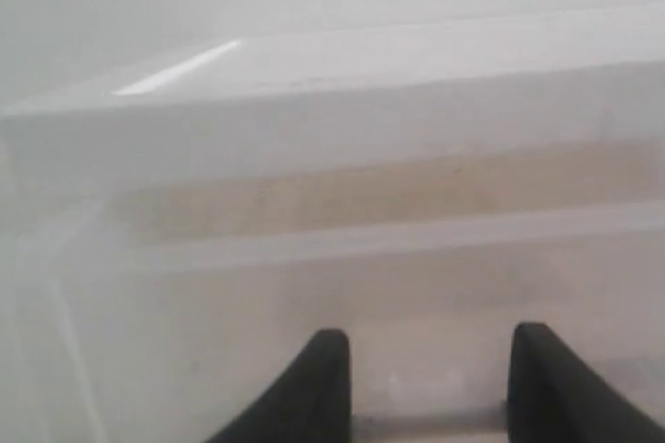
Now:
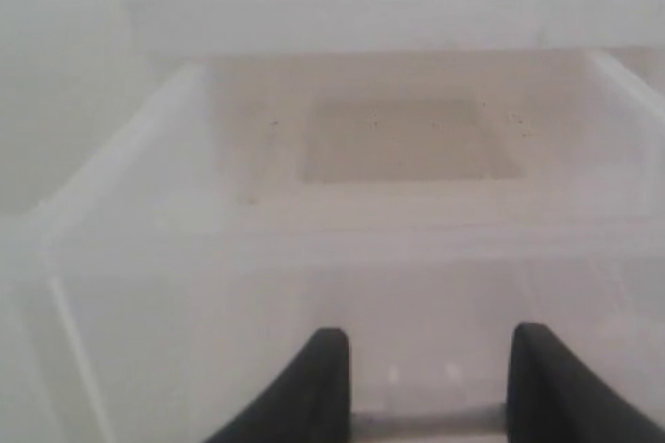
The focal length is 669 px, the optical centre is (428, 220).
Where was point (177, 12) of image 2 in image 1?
[73, 134]
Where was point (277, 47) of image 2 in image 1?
[224, 170]
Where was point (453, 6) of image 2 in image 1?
[472, 93]
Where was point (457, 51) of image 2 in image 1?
[482, 153]
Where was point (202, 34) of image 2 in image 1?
[112, 162]
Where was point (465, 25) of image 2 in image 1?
[491, 118]
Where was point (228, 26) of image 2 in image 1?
[150, 147]
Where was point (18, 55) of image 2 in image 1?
out of view
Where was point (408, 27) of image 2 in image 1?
[411, 128]
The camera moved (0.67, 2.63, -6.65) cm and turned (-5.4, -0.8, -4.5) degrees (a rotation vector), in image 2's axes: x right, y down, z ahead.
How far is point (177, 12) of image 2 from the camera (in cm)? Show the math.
Same point in image 1: (73, 134)
Lens distortion: small
Without the rotation = (73, 134) rotated by (5.4, 0.8, 4.5) degrees = (89, 42)
Parallax in x = 89 − 177 = -88 px
Pixels from centre = 89 − 428 = -339 px
Depth = (focal length × move right − pixels from centre × move ahead) ÷ parallax = (669 × 0.67 − (-339) × (-6.65)) ÷ (-88) = (448.23 − 2254.35) ÷ (-88) = -1806.12 ÷ (-88) = 20.5 cm
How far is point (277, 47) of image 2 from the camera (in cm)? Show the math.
Same point in image 1: (224, 170)
Lens distortion: small
Without the rotation = (224, 170) rotated by (5.4, 0.8, 4.5) degrees = (239, 91)
Parallax in y = 91 − 47 = 44 px
Pixels from centre = 91 − 220 = -129 px
Depth = (focal length × move down − pixels from centre × move ahead) ÷ parallax = (669 × 2.63 − (-129) × (-6.65)) ÷ 44 = (1759.47 − 857.85) ÷ 44 = 901.62 ÷ 44 = 20.5 cm
